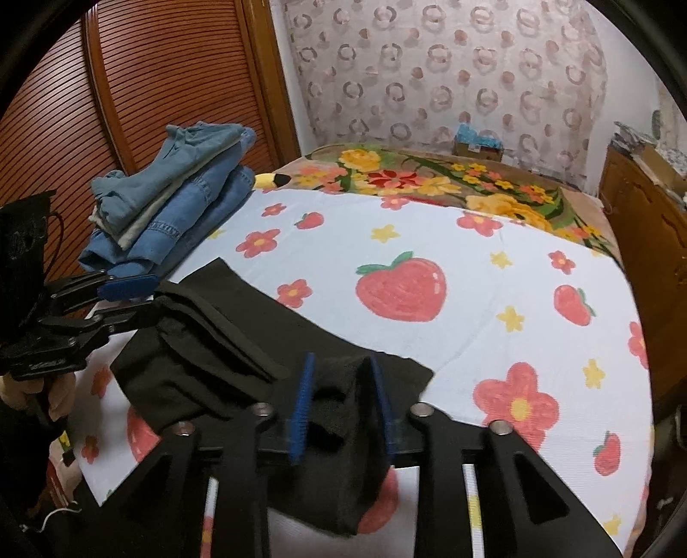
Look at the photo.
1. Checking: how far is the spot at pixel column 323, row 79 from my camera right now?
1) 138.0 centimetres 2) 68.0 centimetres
1
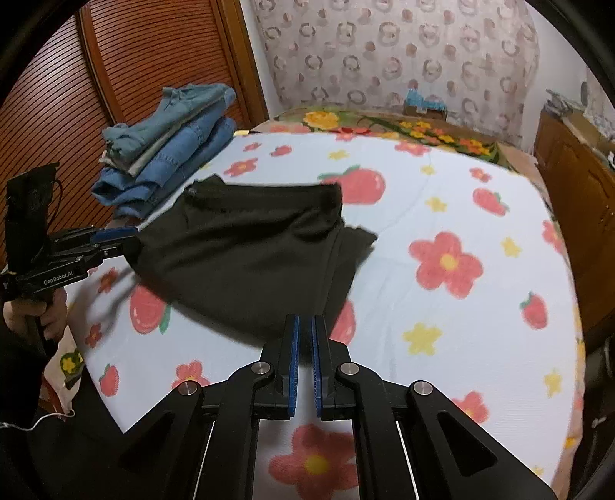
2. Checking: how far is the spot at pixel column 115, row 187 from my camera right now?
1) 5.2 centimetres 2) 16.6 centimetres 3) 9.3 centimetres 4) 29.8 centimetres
4
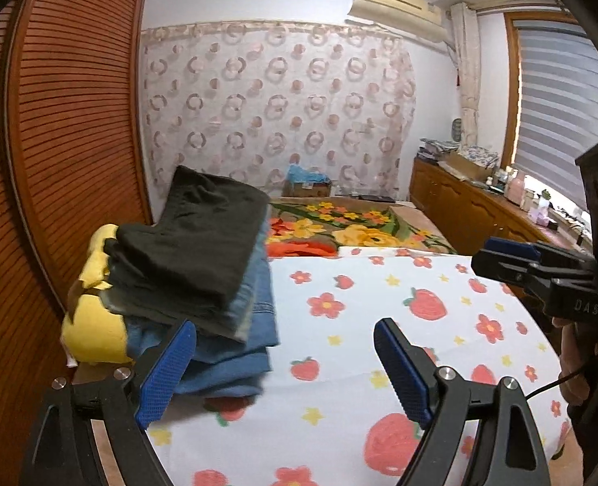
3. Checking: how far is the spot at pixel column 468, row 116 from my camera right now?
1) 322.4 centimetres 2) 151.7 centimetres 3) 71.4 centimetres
2
